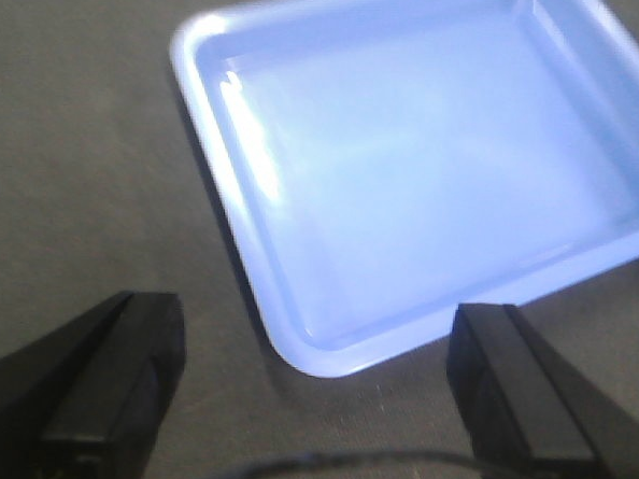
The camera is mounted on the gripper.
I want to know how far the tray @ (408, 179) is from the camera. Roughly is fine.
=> 0.37 m.
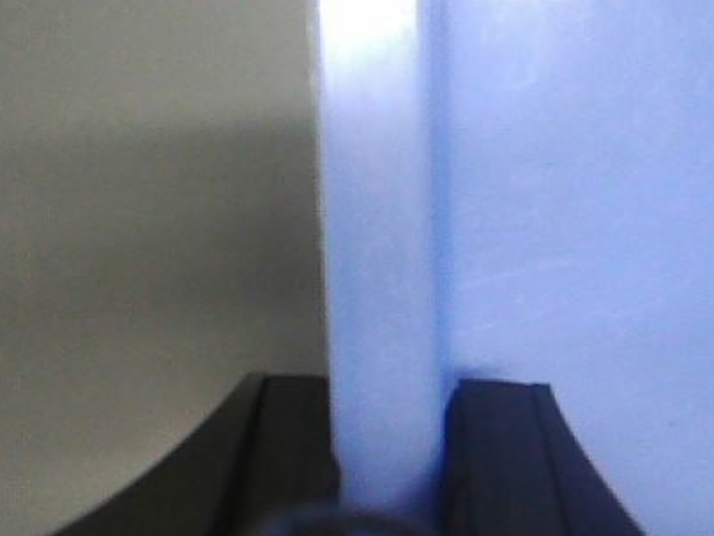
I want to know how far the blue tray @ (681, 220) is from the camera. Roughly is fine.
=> 0.15 m.
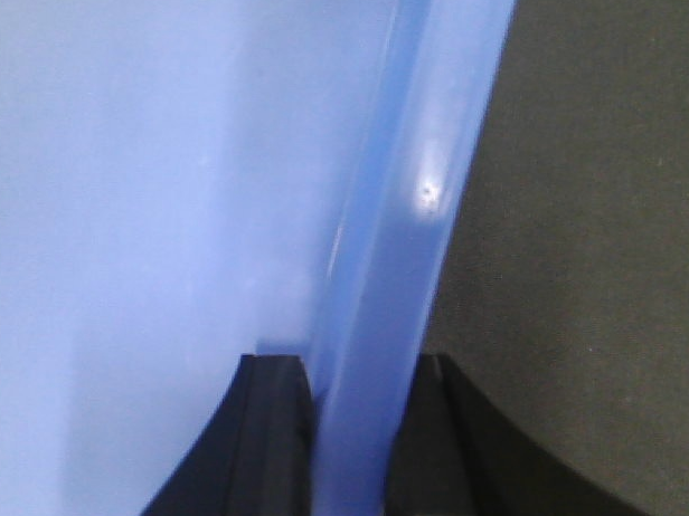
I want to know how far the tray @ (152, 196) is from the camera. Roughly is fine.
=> 0.14 m.
